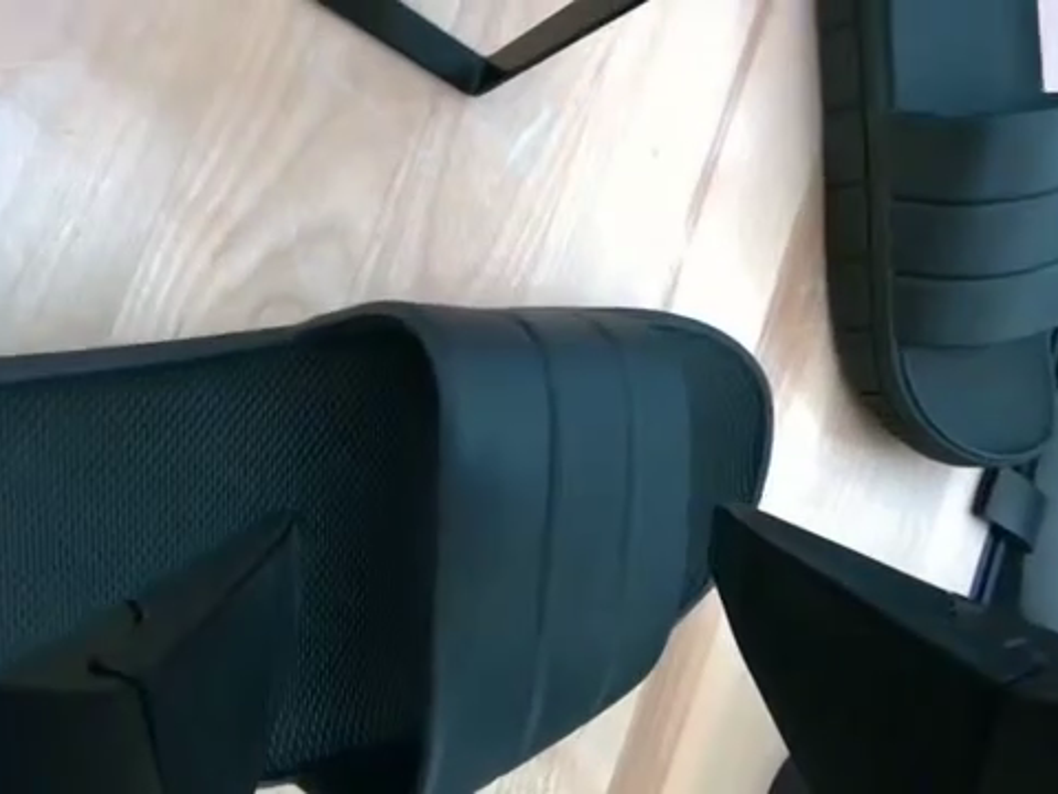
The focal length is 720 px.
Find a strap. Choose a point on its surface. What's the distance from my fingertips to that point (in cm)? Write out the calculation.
Where the fingertips would meet: pixel (510, 529), depth ≈ 11.0 cm
Strap: pixel (1015, 155), depth ≈ 21.4 cm
Ahead = object depth - fingertip depth = 21.4 - 11.0 = 10.4 cm
Right of the fingertips ≈ 16.3 cm
Down from the fingertips ≈ -9.5 cm
Straight-line distance = √(ahead² + right² + down²) = √(10.4² + 16.3² + (-9.5)²) = 21.5 cm
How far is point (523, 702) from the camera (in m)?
0.141
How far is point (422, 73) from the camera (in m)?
0.178
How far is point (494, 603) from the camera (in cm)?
13.1
